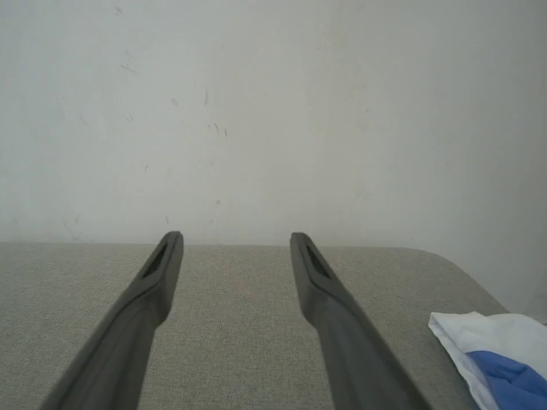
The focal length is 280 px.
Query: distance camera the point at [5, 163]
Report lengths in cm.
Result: around 58.6 cm
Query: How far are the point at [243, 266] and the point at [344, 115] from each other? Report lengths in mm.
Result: around 347 mm
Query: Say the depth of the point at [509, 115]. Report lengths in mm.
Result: around 577 mm
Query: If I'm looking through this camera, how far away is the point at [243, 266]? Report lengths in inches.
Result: around 17.4 in
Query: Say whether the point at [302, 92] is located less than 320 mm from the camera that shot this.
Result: no
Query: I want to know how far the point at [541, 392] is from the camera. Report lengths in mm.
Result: around 224 mm
